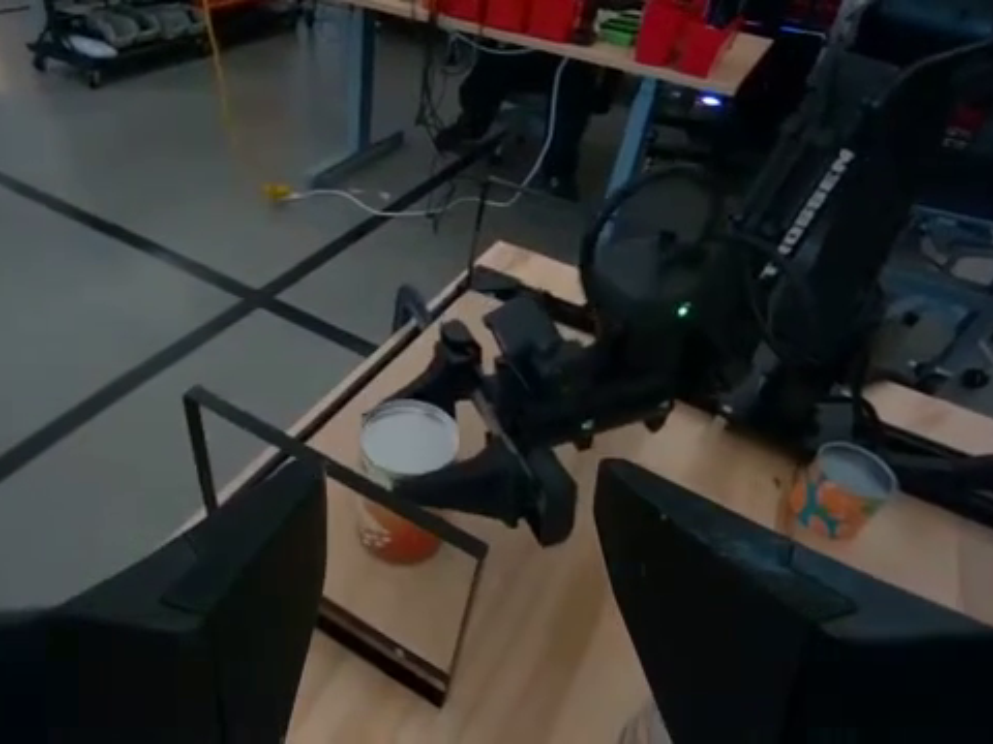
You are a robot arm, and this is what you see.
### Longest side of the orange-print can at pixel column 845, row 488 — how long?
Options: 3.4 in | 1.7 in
3.4 in

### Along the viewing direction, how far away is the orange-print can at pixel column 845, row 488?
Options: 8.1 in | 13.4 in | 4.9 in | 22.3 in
22.3 in

